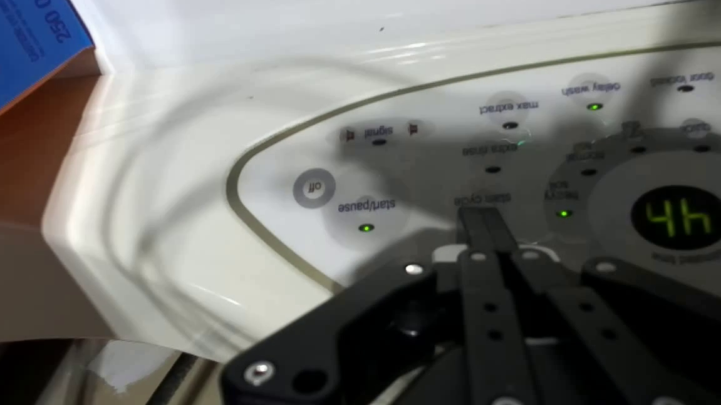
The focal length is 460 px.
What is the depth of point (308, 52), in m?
0.229
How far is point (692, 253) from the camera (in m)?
0.163
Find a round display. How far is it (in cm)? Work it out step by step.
Pixel: (680, 215)
Opposite edges: (680, 185), (680, 250)
Span in the image = 250 - 185 = 65 px
Actual span ≈ 2.5 cm
Distance = focal length × actual span / span in the image = 460 × 2.5 / 65 = 17.7 cm
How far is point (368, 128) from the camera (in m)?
0.203
